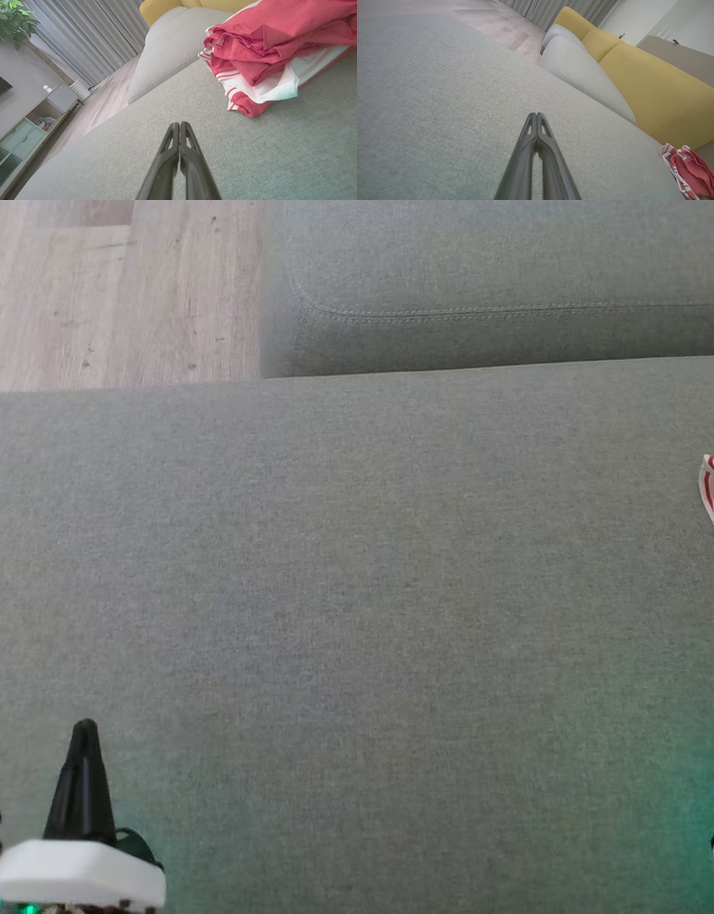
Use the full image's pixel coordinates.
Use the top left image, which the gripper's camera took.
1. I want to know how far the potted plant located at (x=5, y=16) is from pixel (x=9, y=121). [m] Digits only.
1.5
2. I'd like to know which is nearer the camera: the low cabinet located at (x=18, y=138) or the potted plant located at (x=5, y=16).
low cabinet
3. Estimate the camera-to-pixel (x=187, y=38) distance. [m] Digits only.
0.7
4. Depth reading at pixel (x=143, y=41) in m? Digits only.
3.5
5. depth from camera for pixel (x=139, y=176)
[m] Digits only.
0.2
